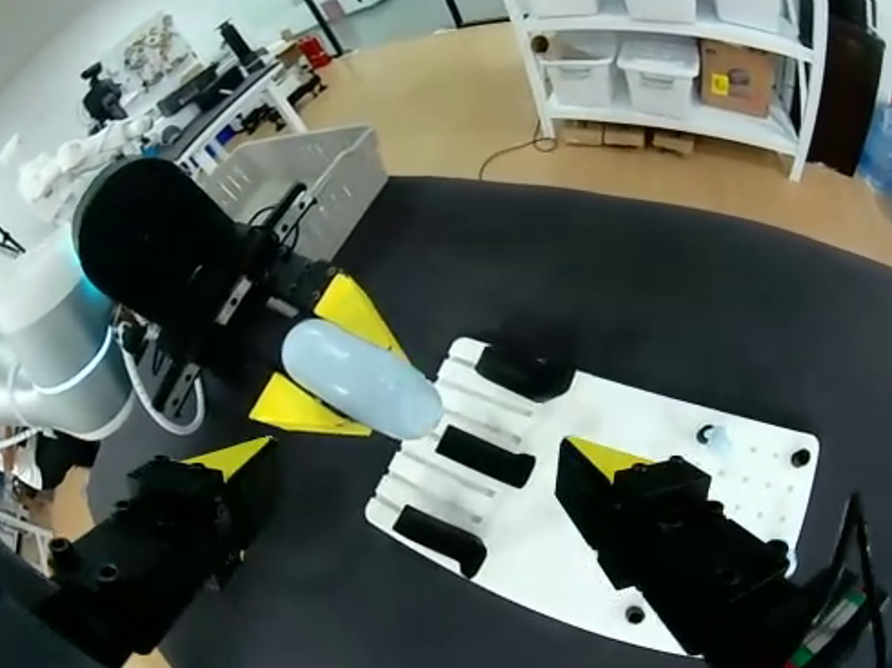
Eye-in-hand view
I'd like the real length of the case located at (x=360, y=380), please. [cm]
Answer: ~5.4 cm
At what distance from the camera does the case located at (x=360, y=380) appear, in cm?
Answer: ~10.5 cm
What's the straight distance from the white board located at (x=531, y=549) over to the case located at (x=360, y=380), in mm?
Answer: ~177 mm
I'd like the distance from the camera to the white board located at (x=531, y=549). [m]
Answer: ~0.197 m
